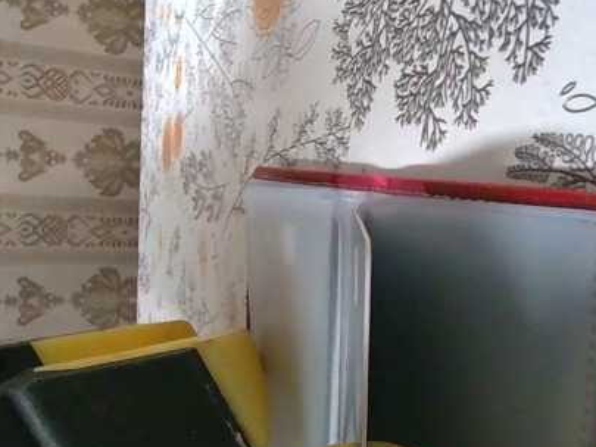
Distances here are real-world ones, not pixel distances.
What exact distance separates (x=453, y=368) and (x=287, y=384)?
6.6cm

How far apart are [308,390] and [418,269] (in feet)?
0.183

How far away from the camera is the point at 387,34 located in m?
0.130

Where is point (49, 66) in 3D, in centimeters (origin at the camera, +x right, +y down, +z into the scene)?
(-23.5, -14.8, 57.8)

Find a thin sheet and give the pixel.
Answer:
[358,327]

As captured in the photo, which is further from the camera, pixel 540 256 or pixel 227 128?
pixel 227 128

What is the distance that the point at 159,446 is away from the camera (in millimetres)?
128

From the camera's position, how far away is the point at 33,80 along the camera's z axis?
574 mm

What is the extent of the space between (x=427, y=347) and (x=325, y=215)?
42 millimetres

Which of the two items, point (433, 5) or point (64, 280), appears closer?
point (433, 5)

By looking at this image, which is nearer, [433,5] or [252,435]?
[433,5]

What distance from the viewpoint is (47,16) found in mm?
574

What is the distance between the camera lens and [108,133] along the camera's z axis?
0.602 metres

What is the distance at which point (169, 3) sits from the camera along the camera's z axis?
411 mm

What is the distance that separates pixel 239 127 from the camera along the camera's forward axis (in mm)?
243

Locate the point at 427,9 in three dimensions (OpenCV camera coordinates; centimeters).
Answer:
(2.6, -4.3, 11.6)

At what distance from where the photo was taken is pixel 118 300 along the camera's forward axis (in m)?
0.620

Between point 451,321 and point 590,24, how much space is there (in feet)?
0.158
